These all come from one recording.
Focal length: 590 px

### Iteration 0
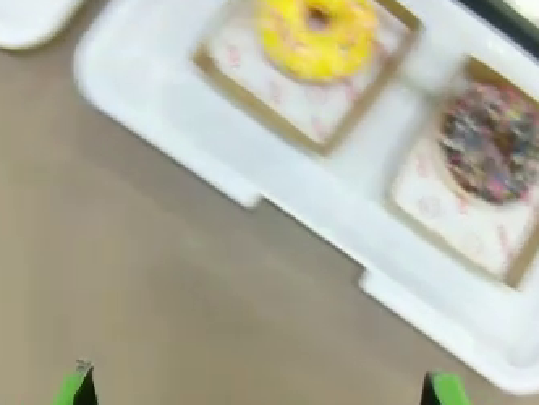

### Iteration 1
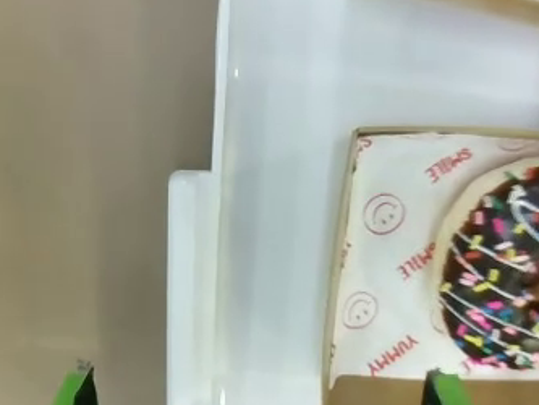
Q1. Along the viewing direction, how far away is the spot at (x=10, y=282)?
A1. 9.7 inches

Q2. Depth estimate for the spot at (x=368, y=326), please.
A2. 10.0 inches

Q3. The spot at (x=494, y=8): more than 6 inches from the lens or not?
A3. Yes

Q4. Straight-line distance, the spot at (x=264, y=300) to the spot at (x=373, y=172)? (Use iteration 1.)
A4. 2.8 inches

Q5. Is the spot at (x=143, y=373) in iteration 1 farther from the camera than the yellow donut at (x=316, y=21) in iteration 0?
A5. No

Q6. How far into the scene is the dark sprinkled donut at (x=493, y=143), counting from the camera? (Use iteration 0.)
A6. 17.0 inches

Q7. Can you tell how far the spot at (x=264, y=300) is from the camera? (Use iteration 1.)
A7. 9.7 inches

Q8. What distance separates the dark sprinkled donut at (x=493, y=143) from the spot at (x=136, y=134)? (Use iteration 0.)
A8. 11.0 inches

